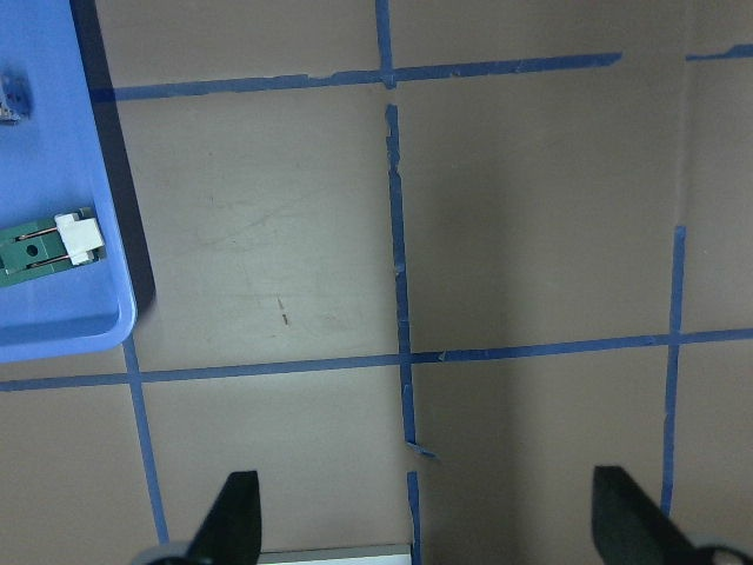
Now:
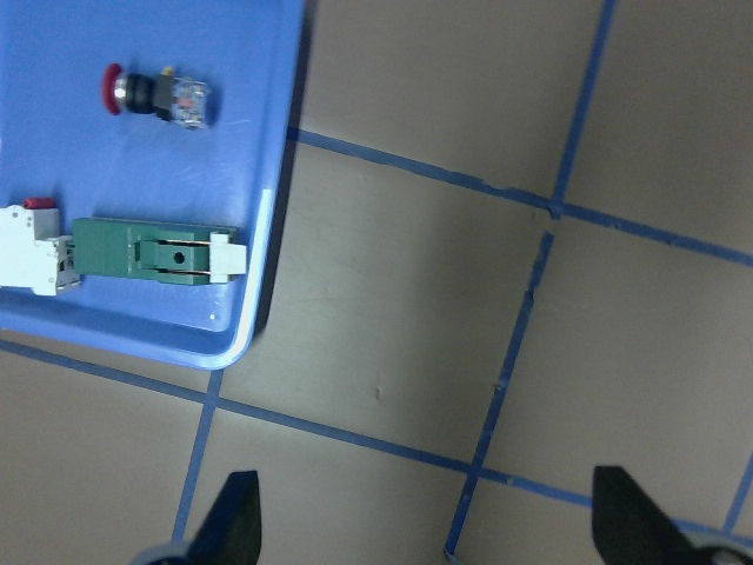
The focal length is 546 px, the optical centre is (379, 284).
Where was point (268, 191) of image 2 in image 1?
[95, 160]
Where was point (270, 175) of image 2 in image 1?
[92, 145]
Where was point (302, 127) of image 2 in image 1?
[115, 85]
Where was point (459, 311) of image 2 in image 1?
[332, 212]
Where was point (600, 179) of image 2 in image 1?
[419, 33]
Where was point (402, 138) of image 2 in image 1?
[212, 61]
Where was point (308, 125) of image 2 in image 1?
[119, 81]
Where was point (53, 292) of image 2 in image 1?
out of view
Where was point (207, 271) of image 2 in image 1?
[65, 254]
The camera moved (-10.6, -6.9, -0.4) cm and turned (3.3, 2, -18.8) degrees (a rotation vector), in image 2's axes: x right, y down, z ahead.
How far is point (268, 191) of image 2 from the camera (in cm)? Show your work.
Match in image 1: (95, 160)
Lens distortion: small
With the camera's turn undone = (95, 160) rotated by (-3.3, -2, 18.8) degrees = (126, 103)
Parallax in x = 126 - 268 = -142 px
Pixels from centre = 126 - 379 = -253 px
Depth = (focal length · move right - pixels from centre · move ahead) / parallax = (546 · (-10.6) - (-253) · (-0.4)) / (-142) = (-5787.6 - 101.2) / (-142) = -5888.8 / (-142) = 41.5 cm
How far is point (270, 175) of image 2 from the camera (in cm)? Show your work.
Match in image 1: (92, 145)
Lens distortion: small
With the camera's turn undone = (92, 145) rotated by (-3.3, -2, 18.8) degrees = (128, 88)
Parallax in x = 128 - 270 = -142 px
Pixels from centre = 128 - 379 = -251 px
Depth = (focal length · move right - pixels from centre · move ahead) / parallax = (546 · (-10.6) - (-251) · (-0.4)) / (-142) = (-5787.6 - 100.4) / (-142) = -5888 / (-142) = 41.5 cm
